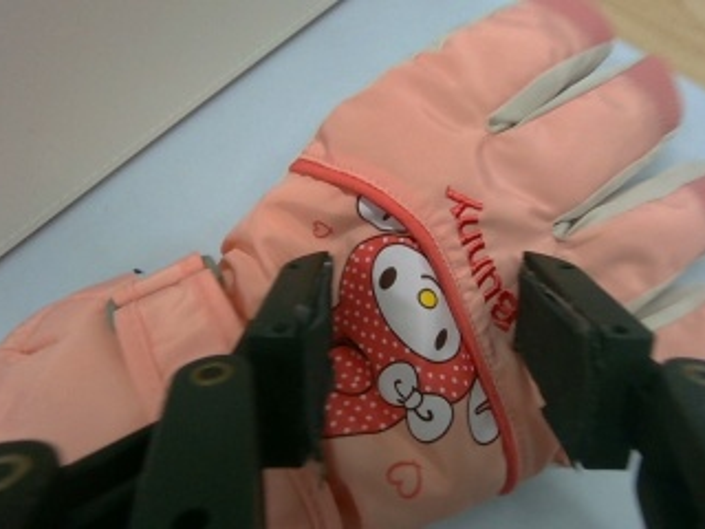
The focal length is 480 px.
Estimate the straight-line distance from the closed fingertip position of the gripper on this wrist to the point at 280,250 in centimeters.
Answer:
3.4

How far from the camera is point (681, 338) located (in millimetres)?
95

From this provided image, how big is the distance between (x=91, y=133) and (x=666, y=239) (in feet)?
0.61

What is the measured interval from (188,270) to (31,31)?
0.505ft

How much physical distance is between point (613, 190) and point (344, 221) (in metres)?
0.07

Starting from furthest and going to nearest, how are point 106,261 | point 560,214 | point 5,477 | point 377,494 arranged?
point 106,261
point 560,214
point 377,494
point 5,477

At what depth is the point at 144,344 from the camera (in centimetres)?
10.1

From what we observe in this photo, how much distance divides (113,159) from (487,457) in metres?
0.15

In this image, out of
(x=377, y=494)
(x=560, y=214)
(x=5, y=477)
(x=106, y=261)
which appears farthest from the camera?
(x=106, y=261)

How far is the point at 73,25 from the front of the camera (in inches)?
7.70

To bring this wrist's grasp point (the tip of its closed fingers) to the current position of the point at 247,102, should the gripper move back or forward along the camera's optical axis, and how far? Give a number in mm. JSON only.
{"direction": "forward", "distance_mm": 64}

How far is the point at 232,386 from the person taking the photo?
6.5 centimetres

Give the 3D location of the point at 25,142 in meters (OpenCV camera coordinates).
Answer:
(-0.115, -0.043, 0.176)

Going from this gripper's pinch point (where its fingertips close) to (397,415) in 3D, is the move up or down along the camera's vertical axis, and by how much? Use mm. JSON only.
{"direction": "down", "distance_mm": 22}

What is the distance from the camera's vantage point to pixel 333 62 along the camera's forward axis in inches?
7.07

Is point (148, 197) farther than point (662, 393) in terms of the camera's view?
Yes

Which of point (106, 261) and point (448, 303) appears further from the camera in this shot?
point (106, 261)

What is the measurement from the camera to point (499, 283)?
10.0 cm

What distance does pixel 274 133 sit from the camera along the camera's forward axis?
170mm

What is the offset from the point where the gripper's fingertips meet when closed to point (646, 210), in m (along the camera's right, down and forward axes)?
(0.058, -0.020, 0.004)

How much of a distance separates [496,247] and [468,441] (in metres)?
0.04

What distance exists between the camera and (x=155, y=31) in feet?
0.63

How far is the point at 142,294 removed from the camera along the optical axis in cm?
10.8

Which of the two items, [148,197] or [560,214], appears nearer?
[560,214]

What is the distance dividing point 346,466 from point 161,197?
11.5 cm

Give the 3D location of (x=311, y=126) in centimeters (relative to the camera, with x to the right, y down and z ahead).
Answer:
(-1.4, -4.8, 16.9)

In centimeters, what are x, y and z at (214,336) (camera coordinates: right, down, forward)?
(-2.8, 1.5, 10.0)
